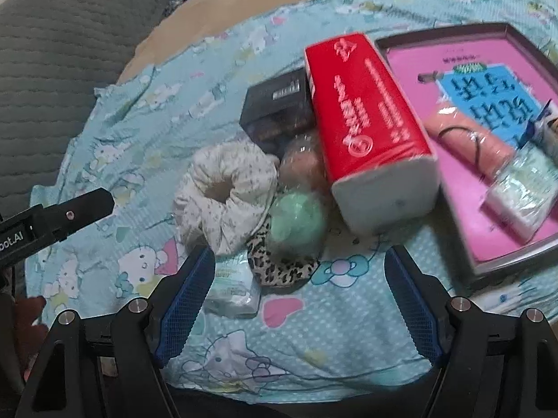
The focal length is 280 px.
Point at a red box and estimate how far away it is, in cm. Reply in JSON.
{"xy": [380, 157], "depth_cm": 16.7}
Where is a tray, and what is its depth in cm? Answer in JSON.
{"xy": [494, 253], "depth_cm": 17.0}
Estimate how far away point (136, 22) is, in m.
0.898
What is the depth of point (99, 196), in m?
0.139
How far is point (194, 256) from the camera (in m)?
0.102
